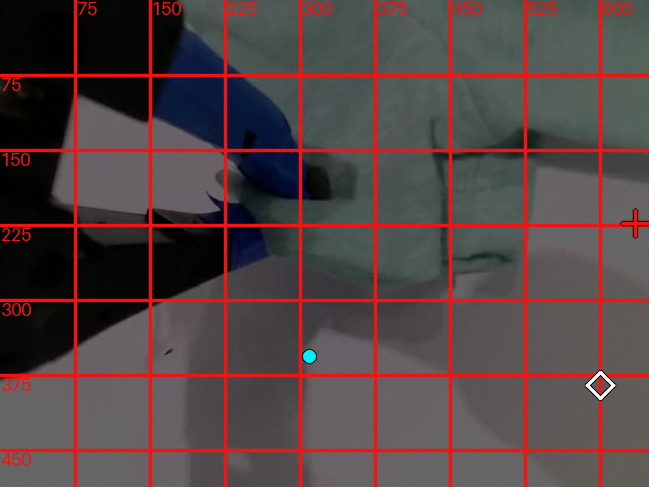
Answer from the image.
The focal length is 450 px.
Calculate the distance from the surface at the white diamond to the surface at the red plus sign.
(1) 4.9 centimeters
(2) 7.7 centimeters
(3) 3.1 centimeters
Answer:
(3)
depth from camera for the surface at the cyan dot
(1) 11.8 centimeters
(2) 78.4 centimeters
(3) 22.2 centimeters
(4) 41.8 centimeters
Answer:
(1)
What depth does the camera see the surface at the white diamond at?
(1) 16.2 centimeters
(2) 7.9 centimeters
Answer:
(2)
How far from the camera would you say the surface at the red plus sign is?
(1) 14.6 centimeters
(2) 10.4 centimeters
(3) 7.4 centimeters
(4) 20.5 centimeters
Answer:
(3)
